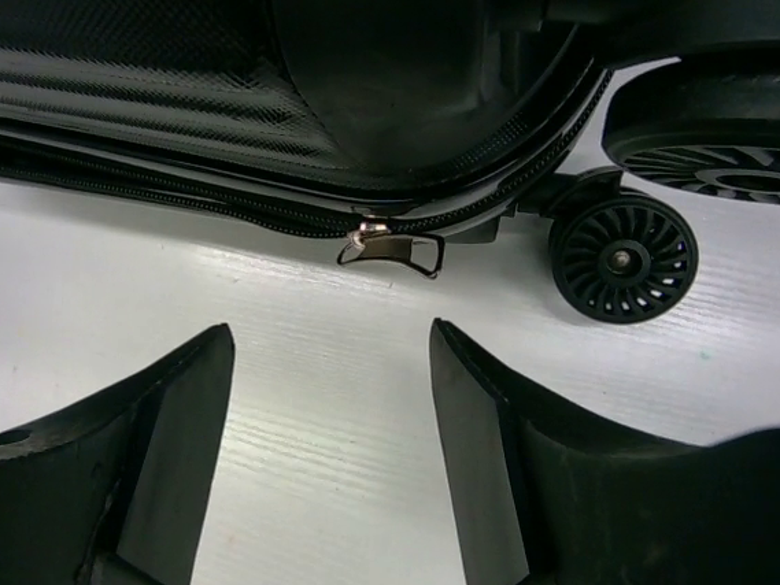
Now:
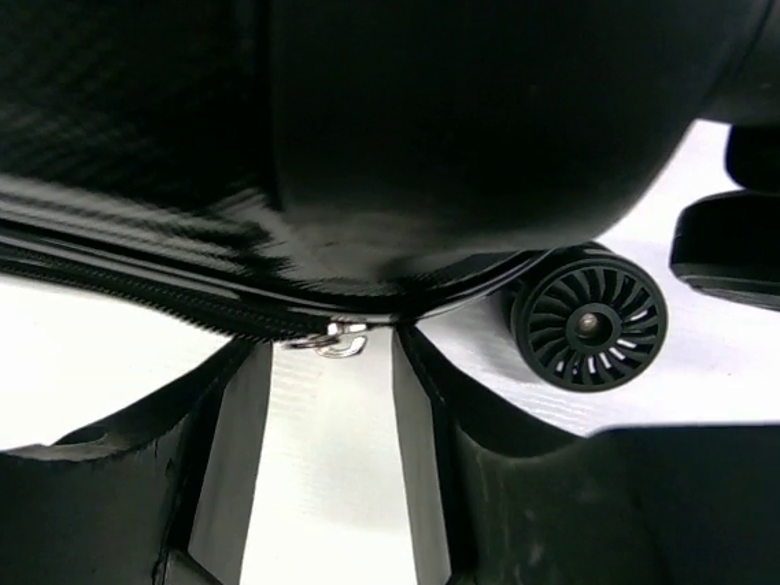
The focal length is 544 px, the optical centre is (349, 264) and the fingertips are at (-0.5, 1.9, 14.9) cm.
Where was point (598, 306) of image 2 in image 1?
[628, 242]
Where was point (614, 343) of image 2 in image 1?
[645, 278]
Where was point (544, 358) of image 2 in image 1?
[578, 289]
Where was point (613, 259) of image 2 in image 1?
[643, 199]
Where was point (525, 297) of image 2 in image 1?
[560, 234]
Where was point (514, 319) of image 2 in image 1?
[551, 256]
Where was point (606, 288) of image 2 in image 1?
[636, 225]
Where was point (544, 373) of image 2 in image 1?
[578, 303]
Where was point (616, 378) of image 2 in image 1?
[646, 311]
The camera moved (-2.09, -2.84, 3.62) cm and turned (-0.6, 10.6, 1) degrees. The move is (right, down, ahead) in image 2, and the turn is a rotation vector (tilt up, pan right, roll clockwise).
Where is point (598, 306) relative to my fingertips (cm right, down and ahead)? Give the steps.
In image 1: (628, 242)
Lens distortion: small
Without the rotation = (628, 242) rotated by (0.6, -10.6, -1) degrees = (510, 234)
Shift in x = 510 - 598 = -88 px
Pixels from centre = 510 - 349 = 161 px
Depth = (focal length * move right - pixels from centre * move ahead) / shift = (544 * (-2.09) - 161 * 3.62) / (-88) = (-1136.96 - 582.82) / (-88) = -1719.78 / (-88) = 19.5 cm
Right of the camera = (x - centre x) * depth / focal length = (598 - 349) * 19.5 / 544 = 8.9 cm
Down from the camera = (y - centre y) * depth / focal length = (306 - 264) * 19.5 / 544 = 1.5 cm
Offset = (right, down, depth) - fingertips = (8.9, 1.5, 19.5) - (-0.5, 1.9, 14.9) = (9.4, -0.4, 4.6) cm
If I closed now, would that point be between the fingertips? no
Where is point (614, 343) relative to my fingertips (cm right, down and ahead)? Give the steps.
In image 1: (645, 278)
Lens distortion: small
Without the rotation = (645, 278) rotated by (0.6, -10.6, -1) degrees = (525, 267)
Shift in x = 525 - 614 = -89 px
Pixels from centre = 525 - 349 = 176 px
Depth = (focal length * move right - pixels from centre * move ahead) / shift = (544 * (-2.09) - 176 * 3.62) / (-89) = (-1136.96 - 637.12) / (-89) = -1774.08 / (-89) = 19.9 cm
Right of the camera = (x - centre x) * depth / focal length = (614 - 349) * 19.9 / 544 = 9.7 cm
Down from the camera = (y - centre y) * depth / focal length = (343 - 264) * 19.9 / 544 = 2.9 cm
Offset = (right, down, depth) - fingertips = (9.7, 2.9, 19.9) - (-0.5, 1.9, 14.9) = (10.2, 1.0, 5.0) cm
If I closed now, would that point be between the fingertips? no
